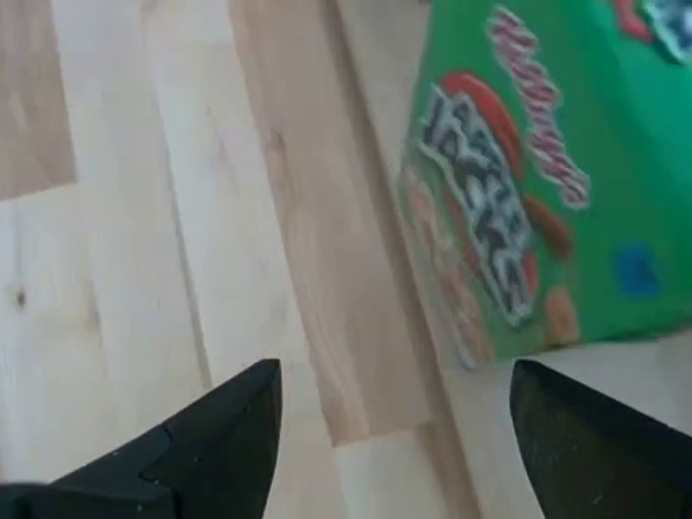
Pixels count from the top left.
Please estimate the fingertips' distance from the green box seen at <587, 178>. Report lengths in millimetres. Answer in JSON. -> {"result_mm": 55}
